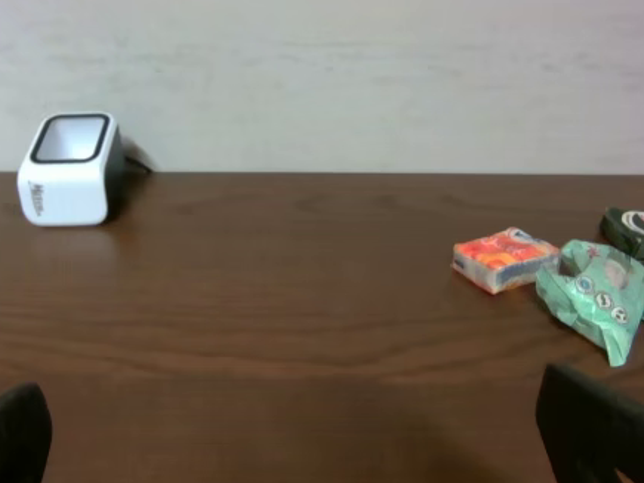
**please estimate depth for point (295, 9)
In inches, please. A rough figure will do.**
~20 inches

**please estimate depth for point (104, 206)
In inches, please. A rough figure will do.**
~18 inches

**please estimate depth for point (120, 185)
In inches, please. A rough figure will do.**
~22 inches

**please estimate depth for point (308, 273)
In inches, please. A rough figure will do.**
~17 inches

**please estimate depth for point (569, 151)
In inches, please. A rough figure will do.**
~24 inches

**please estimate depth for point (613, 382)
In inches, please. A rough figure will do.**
~13 inches

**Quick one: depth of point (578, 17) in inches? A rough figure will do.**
~21 inches

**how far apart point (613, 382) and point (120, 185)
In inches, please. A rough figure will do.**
~20 inches

